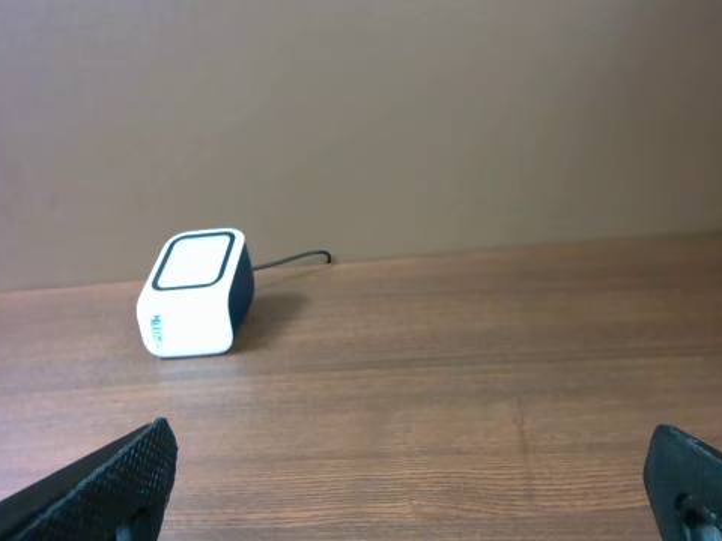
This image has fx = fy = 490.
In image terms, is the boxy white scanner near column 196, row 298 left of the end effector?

yes

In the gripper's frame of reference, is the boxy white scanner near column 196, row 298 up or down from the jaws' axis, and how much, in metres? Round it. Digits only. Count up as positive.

-0.14

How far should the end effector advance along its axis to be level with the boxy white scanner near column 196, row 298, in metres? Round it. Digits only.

0.33

